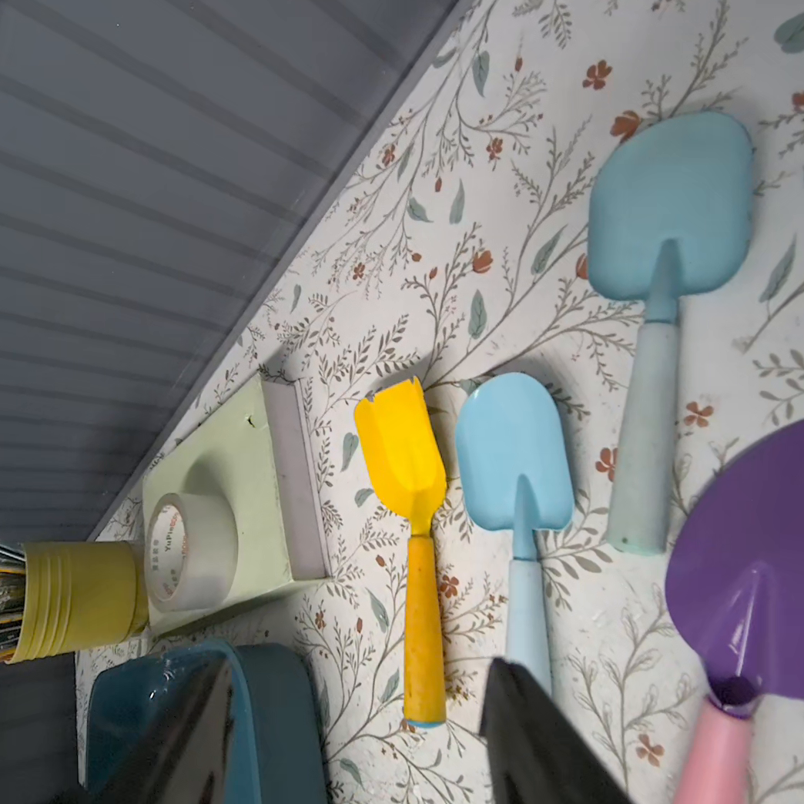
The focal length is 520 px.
1. Pushing the purple shovel near 783,551 away from the pale handle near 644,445: left or right, camera view?
Right.
2. Measuring x from the photo's centre, increasing to the right, is the pale handle's horizontal error positive or negative?
Positive.
3. If the column index for the purple shovel near 783,551 were accidentally copied from the yellow shovel near 398,445, would it be too small or too large, with columns numbered left to right?
Too small.
4. Does reaching the yellow shovel near 398,445 with the camera take a longer move than reaching the pale handle?
Yes.
